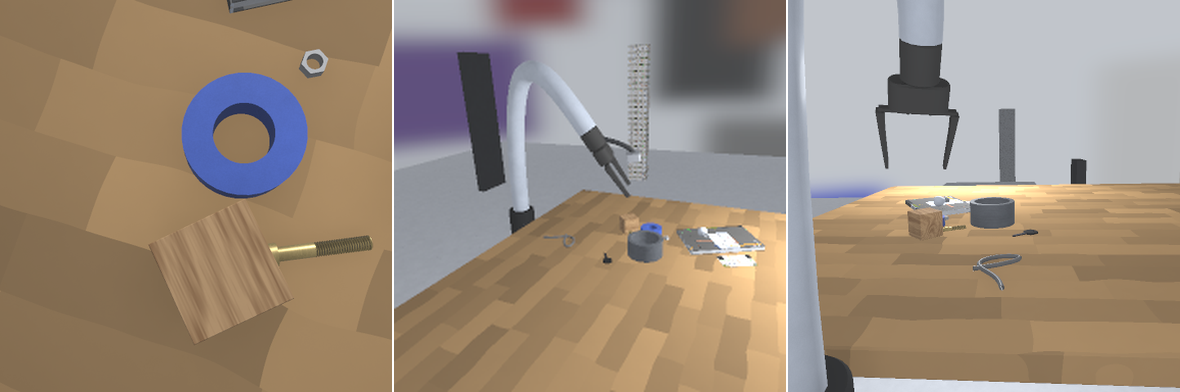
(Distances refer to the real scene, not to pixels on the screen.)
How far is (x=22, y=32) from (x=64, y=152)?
0.258 feet

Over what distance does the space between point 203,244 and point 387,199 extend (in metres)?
0.112

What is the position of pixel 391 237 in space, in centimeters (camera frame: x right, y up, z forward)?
(10.4, -2.2, 21.9)

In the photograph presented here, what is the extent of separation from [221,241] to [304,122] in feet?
0.261

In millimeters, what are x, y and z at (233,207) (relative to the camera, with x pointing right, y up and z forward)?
(16, -5, 176)

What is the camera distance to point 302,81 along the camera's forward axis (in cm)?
22.9

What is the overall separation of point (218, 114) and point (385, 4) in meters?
0.119

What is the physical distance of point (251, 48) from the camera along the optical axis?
23.2 cm

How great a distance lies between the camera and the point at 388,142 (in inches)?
8.84

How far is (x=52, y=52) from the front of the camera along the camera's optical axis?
9.27 inches

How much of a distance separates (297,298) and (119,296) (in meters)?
0.096

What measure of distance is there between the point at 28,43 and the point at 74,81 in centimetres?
3.8

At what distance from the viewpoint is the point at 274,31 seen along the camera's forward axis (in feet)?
0.764

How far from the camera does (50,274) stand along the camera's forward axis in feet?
0.729

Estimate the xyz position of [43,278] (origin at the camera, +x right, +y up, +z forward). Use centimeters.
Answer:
(-8.5, -4.6, 22.2)

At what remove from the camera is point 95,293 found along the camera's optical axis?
0.220 m

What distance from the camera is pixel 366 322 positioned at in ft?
0.706

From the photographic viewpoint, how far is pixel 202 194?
8.84 inches
